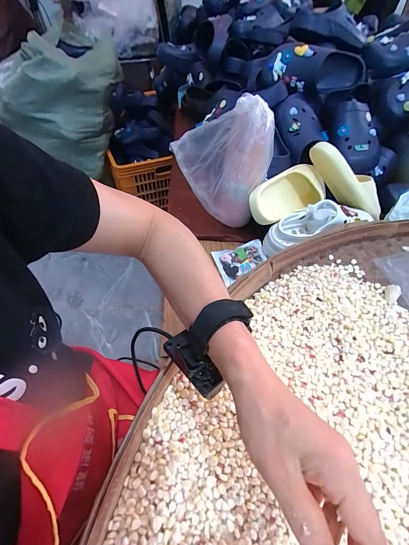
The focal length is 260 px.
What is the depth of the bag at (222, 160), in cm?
51.8
